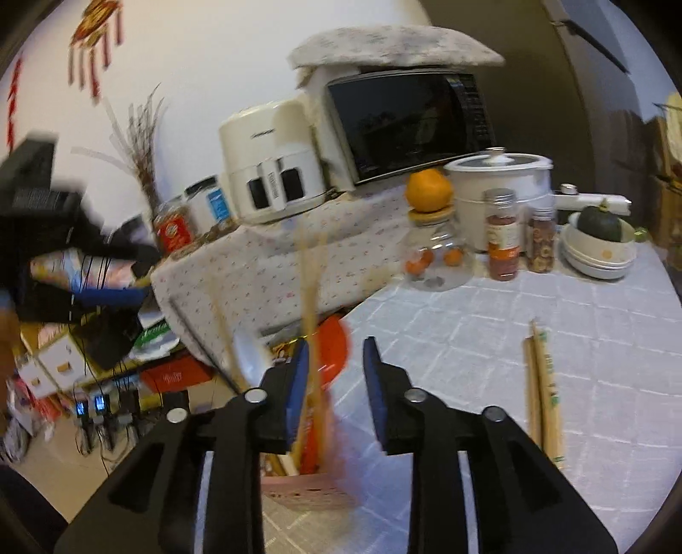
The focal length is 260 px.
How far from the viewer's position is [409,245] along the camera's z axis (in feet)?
1.442

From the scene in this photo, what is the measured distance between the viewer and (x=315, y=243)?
63.1 centimetres

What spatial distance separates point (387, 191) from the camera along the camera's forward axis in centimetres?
61.7

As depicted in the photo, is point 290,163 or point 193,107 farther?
point 193,107

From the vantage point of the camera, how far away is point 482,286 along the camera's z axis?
1.287 feet

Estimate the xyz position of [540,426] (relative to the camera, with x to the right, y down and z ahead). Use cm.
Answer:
(19.9, 14.1, 16.7)

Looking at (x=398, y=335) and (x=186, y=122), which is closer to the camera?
(x=398, y=335)

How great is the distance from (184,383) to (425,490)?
0.964 meters

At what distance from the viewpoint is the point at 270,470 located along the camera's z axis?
0.556 ft

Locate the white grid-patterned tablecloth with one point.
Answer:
(597,341)

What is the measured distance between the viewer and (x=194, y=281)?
59.5cm

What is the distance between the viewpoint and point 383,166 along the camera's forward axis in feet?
1.817

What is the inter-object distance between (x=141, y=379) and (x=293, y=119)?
99.4 centimetres

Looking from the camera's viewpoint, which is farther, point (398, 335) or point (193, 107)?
point (193, 107)

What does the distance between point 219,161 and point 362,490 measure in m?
0.914

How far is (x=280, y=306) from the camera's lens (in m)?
0.649

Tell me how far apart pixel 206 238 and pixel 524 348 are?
694 mm

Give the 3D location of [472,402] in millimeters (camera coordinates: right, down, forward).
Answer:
(144, 127, 229)
